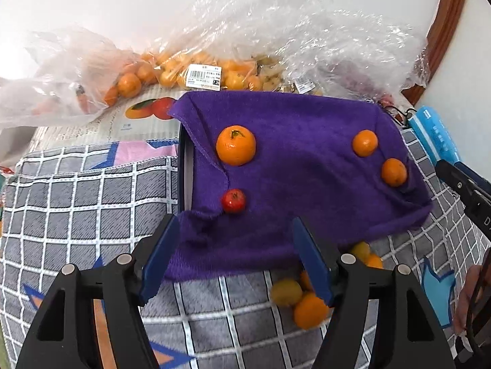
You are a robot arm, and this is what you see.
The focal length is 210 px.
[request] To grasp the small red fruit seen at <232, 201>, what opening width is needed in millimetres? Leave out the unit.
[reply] 23
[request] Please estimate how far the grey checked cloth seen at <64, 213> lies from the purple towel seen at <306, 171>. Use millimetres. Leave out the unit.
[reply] 293
